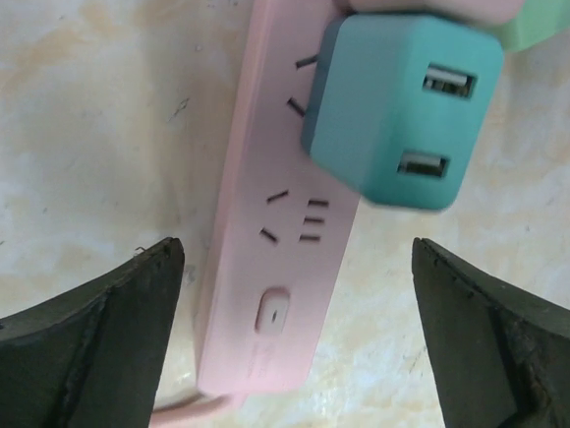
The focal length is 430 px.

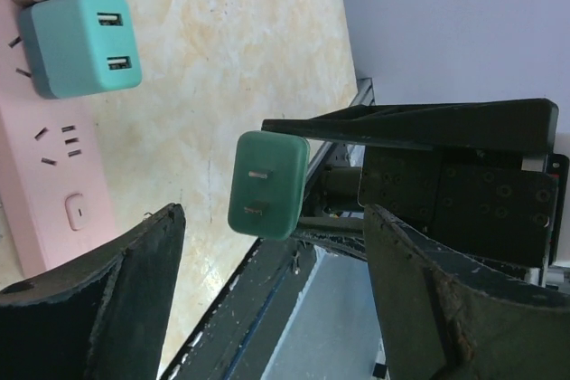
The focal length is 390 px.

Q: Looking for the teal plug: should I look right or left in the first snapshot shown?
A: Right
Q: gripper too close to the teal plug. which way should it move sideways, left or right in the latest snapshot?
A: Right
